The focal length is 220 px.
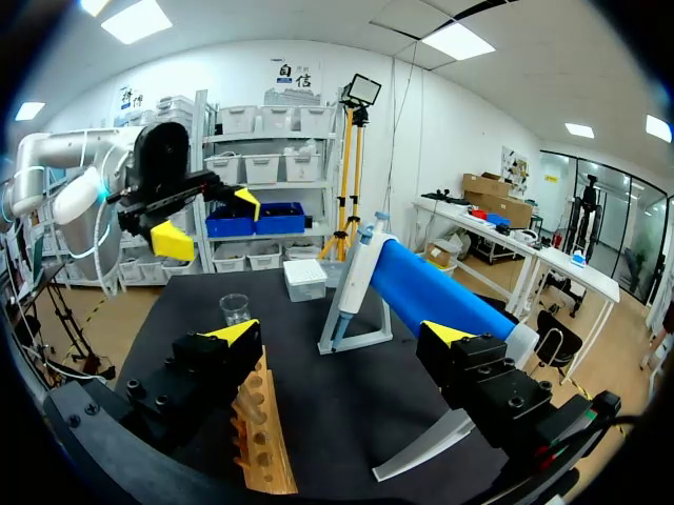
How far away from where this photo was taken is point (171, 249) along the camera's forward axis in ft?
0.445

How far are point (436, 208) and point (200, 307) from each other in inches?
85.57

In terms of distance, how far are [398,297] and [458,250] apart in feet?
8.782

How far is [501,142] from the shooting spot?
2.926m

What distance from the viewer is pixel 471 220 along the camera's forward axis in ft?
5.621

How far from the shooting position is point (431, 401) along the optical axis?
30.1cm

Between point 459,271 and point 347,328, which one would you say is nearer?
point 347,328

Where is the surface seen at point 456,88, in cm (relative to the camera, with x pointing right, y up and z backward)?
(170.5, 232.9, -234.9)

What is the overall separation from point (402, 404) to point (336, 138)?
1796mm

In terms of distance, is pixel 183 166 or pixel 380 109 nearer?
pixel 183 166

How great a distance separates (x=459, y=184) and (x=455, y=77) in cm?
166.2

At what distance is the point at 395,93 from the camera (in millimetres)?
2172

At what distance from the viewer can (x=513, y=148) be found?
306.9cm

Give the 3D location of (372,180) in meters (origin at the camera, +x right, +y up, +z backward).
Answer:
(0.356, 0.758, -2.481)

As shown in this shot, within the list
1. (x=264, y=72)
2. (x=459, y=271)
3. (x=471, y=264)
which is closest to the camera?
(x=264, y=72)

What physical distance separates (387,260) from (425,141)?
111.60 inches

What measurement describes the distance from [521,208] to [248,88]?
371.4 centimetres

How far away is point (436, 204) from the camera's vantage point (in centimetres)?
212.7

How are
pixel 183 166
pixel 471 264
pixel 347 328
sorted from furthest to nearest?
pixel 471 264 > pixel 347 328 > pixel 183 166

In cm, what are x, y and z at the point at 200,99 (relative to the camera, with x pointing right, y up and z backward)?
(-113.0, 117.6, -122.0)

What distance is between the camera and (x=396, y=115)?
2280mm

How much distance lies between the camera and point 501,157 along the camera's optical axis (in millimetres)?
3025

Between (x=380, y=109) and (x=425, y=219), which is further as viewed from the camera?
(x=425, y=219)
